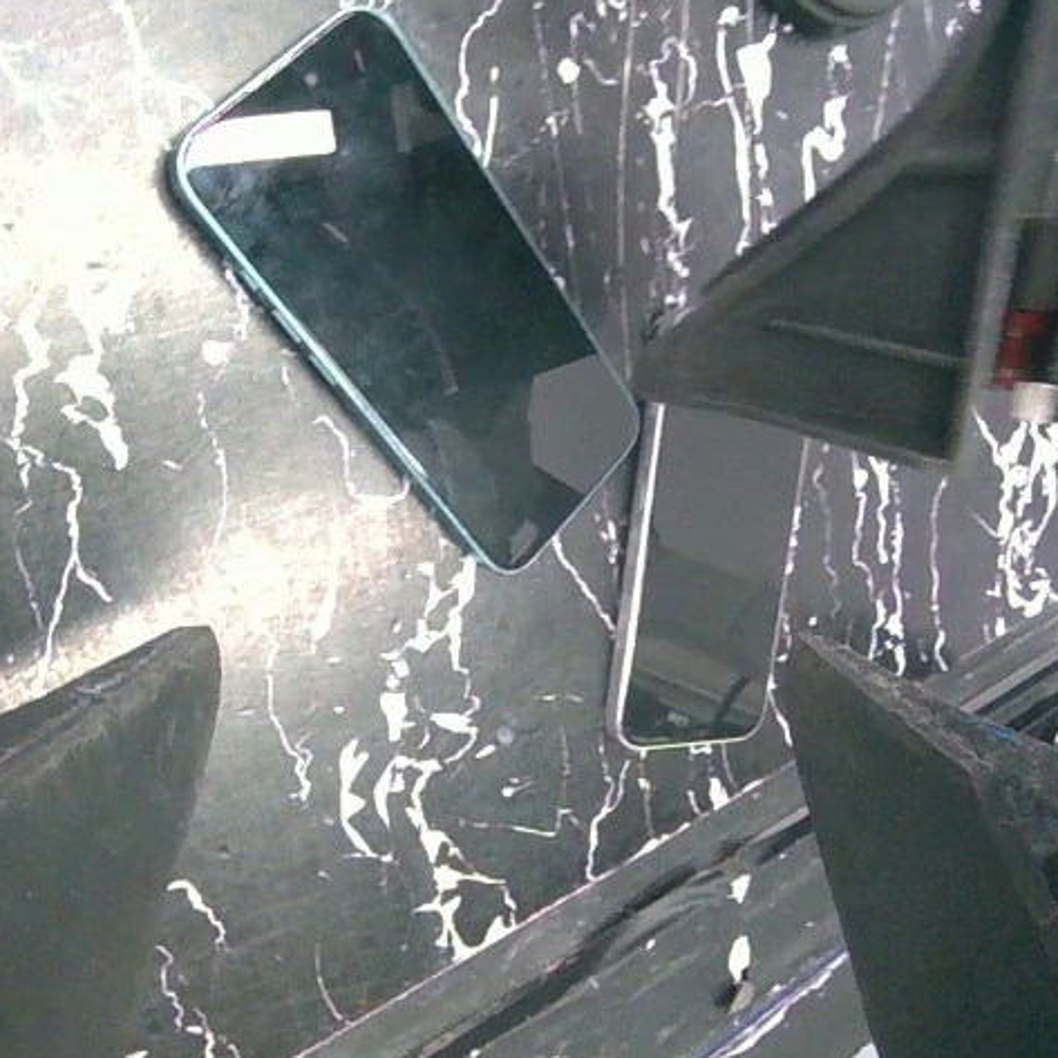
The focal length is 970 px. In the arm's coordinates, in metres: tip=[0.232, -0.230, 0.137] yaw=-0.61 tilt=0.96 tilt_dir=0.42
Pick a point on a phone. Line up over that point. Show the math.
Phone: pixel (336, 186)
Going straight down, the gripper lands at: (227, 567)
Error right in the picture ≈ 0.027 m
Error up in the picture ≈ 0.096 m
Picture right, in the arm's axes = (cos(yaw), sin(yaw)) = (cos(-0.61), sin(-0.61)) = (0.820, -0.573)
Picture up, in the arm's axes = (-sin(yaw), cos(yaw)) = (0.573, 0.820)
Move = error right × picture right + error up × picture up = 0.027 × (0.820, -0.573) + 0.096 × (0.573, 0.820) = (0.077, 0.063) m
Target = tip + move = (0.232, -0.230) + (0.077, 0.063) = (0.309, -0.167) m
Distance to move = √(0.077² + 0.063²) = 0.099 m
Lined up before the move (within 0.02 m)? 0.099 ≥ 0.02, so no
